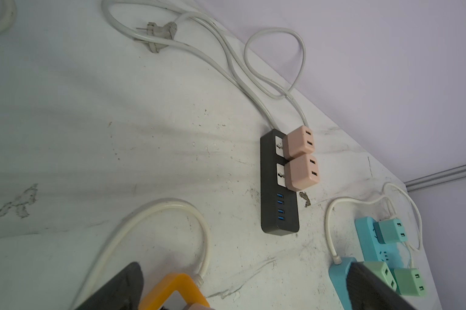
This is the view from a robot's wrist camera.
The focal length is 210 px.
1. Still short of the black power strip after the jaws advance 20 cm straight ahead?
No.
2. The gripper needs to line up with the black power strip; what side-to-side move does that take (centimeters)? Tell me briefly.
Roughly 4.8 cm to the right.
